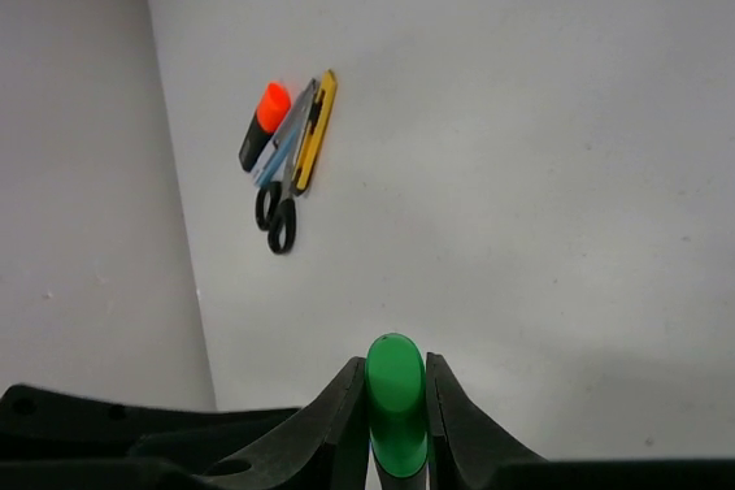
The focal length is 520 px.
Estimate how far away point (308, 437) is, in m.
0.087
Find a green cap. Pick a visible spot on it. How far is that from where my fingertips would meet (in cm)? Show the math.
Where the fingertips would meet: pixel (400, 366), depth ≈ 14.9 cm
Green cap: pixel (394, 371), depth ≈ 13.2 cm
Forward = object depth - fingertip depth = 13.2 - 14.9 = -1.7 cm
Right of the fingertips ≈ -0.1 cm
Down from the fingertips ≈ -0.1 cm
Total distance = √(forward² + right² + down²) = √((-1.7)² + (-0.1)² + (-0.1)²) = 1.7 cm
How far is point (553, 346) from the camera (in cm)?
25.6
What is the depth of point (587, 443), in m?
0.252
